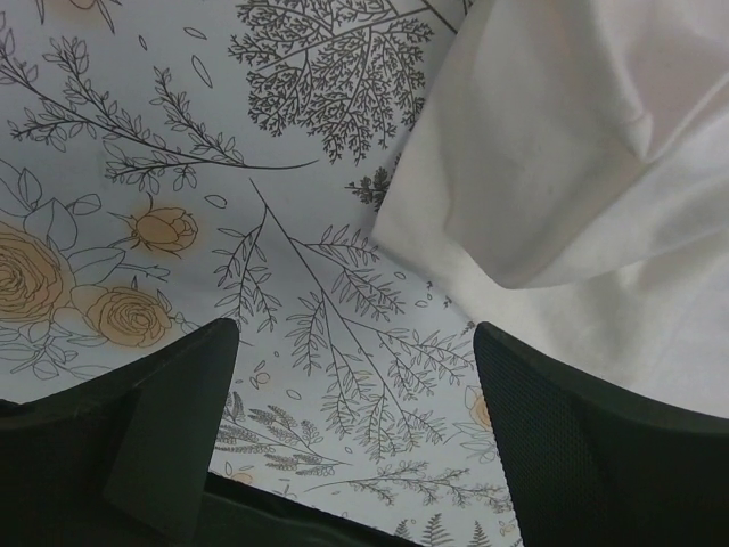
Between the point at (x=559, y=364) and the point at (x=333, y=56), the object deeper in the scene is the point at (x=333, y=56).
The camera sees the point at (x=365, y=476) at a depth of 23.0 cm.
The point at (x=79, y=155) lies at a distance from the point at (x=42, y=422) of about 9.7 cm.
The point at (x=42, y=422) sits 6.4 cm from the camera.
